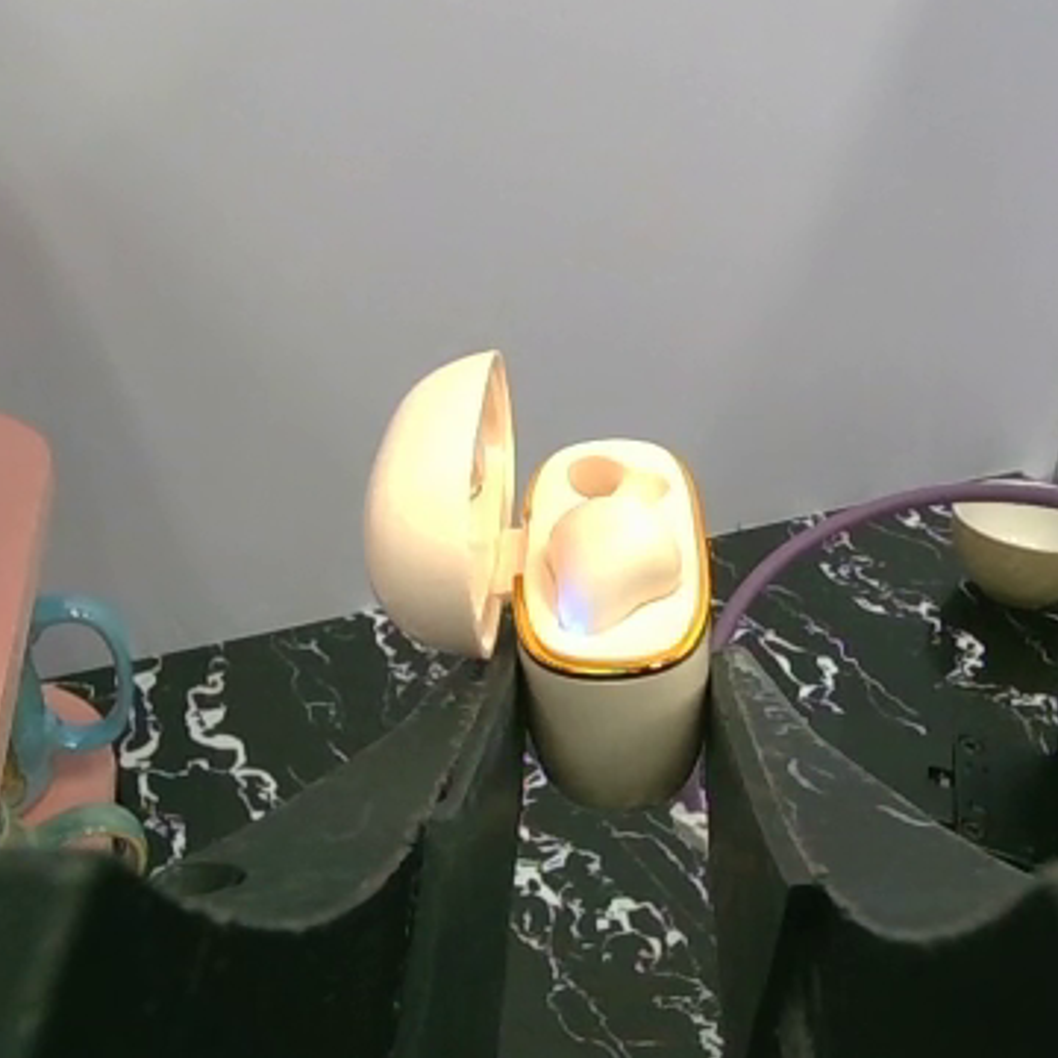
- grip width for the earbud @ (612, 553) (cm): 1.5
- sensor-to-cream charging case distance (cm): 12.4
